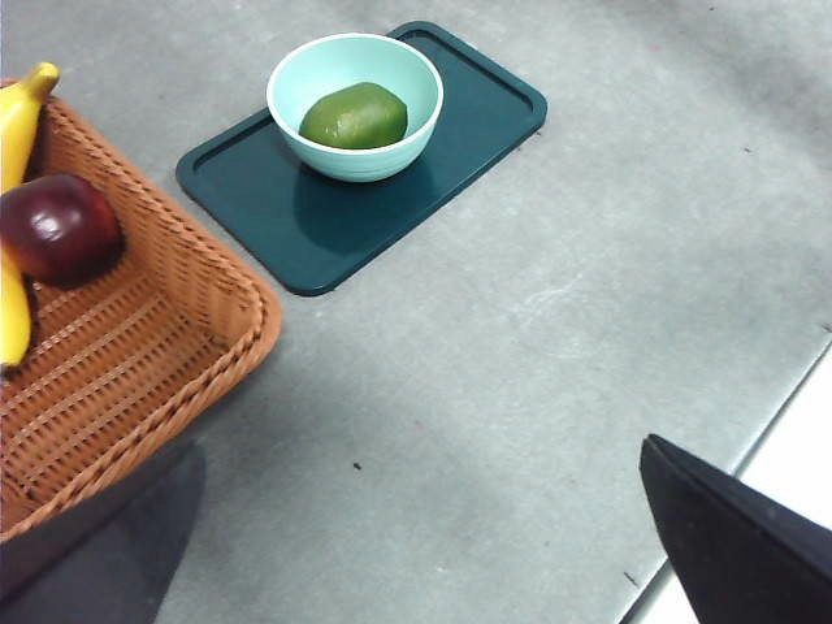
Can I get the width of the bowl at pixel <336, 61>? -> ~119 mm.
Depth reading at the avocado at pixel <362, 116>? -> ~415 mm.
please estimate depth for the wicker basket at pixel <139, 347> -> ~367 mm.
